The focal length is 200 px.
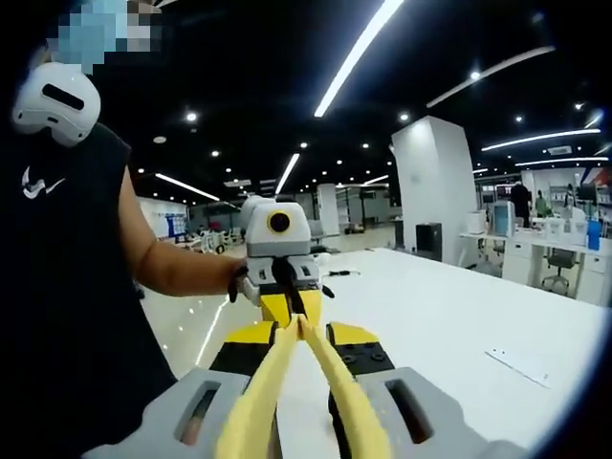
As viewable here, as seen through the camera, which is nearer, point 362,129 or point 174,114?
point 174,114

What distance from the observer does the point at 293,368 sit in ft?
1.588

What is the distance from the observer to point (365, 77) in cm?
188.8

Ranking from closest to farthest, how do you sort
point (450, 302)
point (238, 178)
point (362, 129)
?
point (450, 302) → point (362, 129) → point (238, 178)

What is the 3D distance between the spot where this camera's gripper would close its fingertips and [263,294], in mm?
60

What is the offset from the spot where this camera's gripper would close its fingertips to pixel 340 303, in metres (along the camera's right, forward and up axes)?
(0.168, 0.758, -0.263)

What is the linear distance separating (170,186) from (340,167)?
4954 millimetres

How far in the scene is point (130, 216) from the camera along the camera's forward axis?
0.915ft

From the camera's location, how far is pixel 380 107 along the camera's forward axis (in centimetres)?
254.1

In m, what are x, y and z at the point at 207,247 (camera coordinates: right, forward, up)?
(-2.981, 5.928, -0.397)

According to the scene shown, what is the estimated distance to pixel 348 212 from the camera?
583.9 centimetres

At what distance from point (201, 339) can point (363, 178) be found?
18.019 ft

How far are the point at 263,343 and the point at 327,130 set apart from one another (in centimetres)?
389.2

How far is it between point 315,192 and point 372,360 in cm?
625.4

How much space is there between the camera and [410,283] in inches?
38.25

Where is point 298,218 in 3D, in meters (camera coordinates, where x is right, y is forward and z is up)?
(-0.004, 0.236, 0.019)

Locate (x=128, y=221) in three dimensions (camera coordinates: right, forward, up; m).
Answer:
(-0.324, 0.274, 0.025)

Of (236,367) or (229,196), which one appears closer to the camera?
(236,367)

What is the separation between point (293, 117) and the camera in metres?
2.883

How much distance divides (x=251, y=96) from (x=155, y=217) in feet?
16.109

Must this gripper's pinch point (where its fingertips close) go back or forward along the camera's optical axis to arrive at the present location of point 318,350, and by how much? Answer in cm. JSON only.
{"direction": "back", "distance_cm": 4.4}

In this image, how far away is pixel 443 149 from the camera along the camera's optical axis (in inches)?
88.63

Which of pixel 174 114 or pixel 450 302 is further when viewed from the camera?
pixel 174 114

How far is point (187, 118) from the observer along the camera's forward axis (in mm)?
2350

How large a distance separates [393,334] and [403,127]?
11.544 feet

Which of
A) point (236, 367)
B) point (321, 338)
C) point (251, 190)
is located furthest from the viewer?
point (251, 190)

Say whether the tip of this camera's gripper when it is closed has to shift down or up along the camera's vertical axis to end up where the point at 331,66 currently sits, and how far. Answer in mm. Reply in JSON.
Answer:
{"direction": "up", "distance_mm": 2001}
